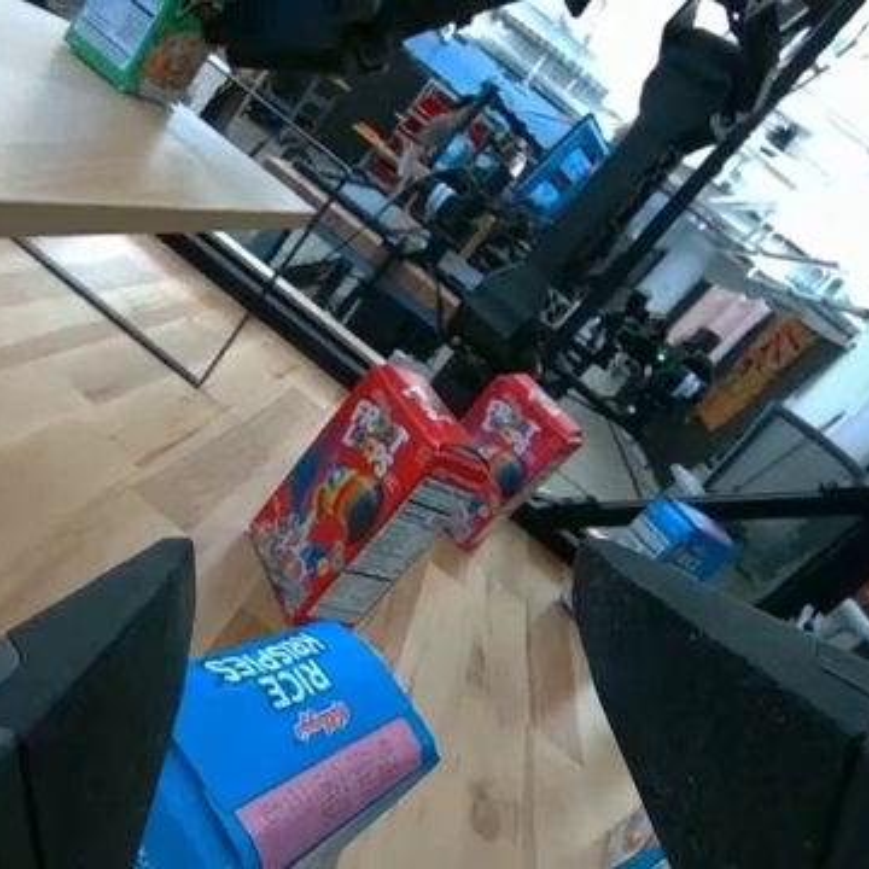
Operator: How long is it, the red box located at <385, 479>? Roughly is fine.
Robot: 13 cm or so.
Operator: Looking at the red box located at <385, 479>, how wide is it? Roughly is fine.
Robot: Close to 8 cm.
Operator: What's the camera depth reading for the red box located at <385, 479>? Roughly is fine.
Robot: About 37 cm from the camera.
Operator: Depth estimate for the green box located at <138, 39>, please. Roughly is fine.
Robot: Roughly 40 cm.
